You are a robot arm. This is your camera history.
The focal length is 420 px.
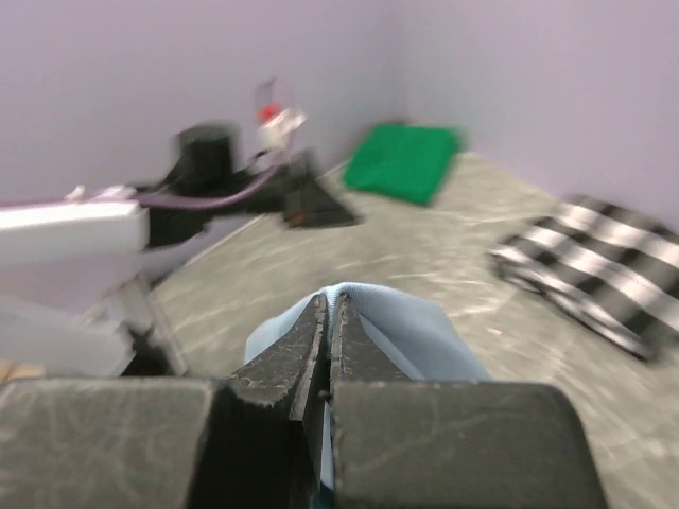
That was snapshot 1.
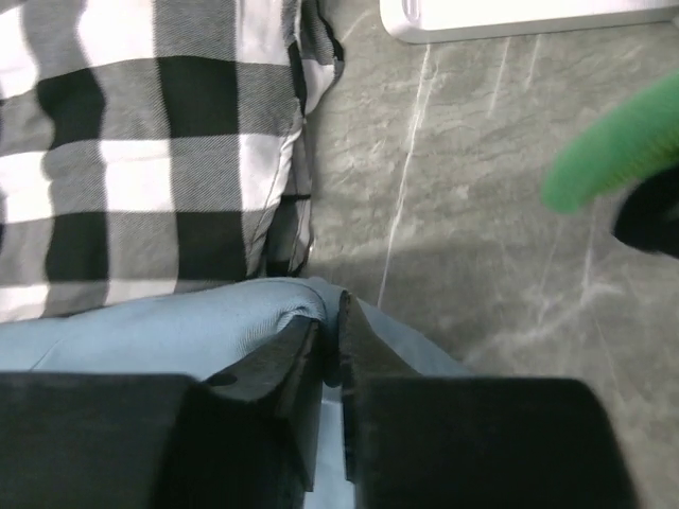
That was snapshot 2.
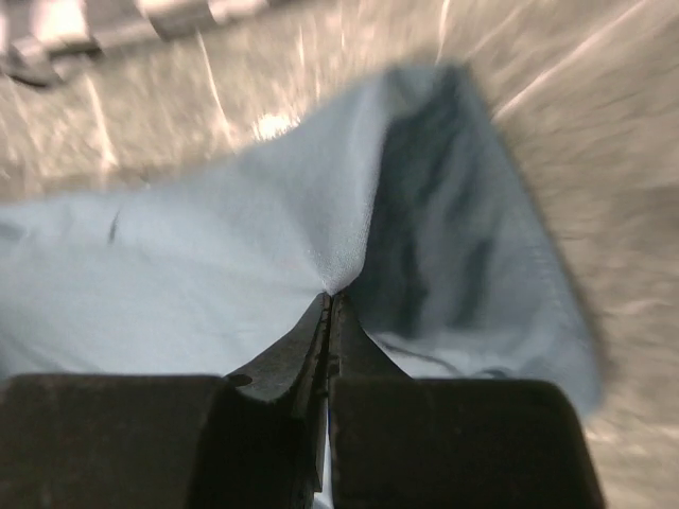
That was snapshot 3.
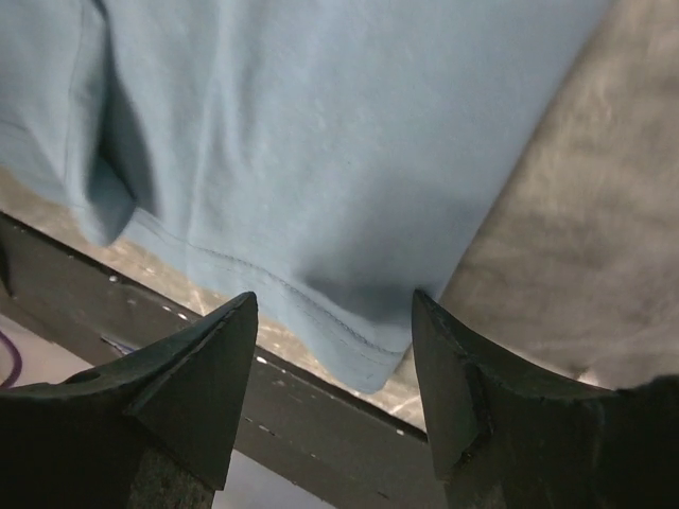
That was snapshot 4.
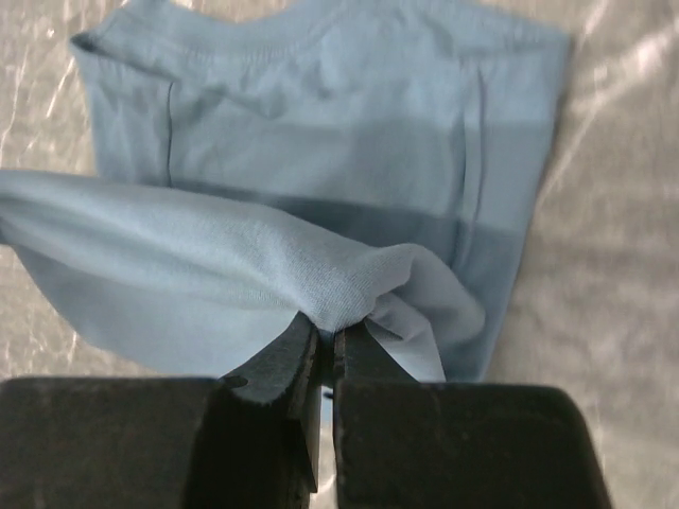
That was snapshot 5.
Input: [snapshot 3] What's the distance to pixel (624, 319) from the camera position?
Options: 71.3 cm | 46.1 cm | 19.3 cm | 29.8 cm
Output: 19.3 cm
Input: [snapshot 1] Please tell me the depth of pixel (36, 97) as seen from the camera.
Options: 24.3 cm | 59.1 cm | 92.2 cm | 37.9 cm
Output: 59.1 cm
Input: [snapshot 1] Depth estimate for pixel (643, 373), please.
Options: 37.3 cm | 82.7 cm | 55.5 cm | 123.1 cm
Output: 55.5 cm
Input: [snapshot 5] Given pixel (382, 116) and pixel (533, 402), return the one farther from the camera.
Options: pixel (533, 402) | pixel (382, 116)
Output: pixel (382, 116)
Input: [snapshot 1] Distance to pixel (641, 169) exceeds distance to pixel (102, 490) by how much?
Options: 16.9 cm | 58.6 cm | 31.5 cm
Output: 58.6 cm
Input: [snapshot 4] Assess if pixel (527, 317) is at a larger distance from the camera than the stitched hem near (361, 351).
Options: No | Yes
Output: No
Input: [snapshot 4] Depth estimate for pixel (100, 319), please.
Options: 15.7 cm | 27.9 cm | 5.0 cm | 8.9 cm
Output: 27.9 cm
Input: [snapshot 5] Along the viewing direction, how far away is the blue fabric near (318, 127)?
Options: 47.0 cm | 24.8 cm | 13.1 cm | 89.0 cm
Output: 24.8 cm
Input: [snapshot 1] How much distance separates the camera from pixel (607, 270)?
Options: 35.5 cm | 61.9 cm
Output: 61.9 cm
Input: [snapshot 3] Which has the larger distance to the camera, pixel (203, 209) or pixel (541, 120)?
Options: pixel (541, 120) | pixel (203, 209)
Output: pixel (203, 209)
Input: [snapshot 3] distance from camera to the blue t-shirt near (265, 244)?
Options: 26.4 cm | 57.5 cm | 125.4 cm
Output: 26.4 cm
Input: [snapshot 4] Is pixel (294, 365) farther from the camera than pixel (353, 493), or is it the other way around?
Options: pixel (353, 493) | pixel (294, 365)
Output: pixel (353, 493)
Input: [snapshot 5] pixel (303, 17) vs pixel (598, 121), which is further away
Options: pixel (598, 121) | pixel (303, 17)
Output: pixel (303, 17)
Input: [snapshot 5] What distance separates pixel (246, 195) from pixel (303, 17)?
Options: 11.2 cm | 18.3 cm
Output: 11.2 cm
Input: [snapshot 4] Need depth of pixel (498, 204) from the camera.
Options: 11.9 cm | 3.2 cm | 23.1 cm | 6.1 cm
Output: 11.9 cm
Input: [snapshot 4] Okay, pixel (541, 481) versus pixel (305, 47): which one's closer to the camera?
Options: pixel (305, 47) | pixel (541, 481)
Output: pixel (541, 481)
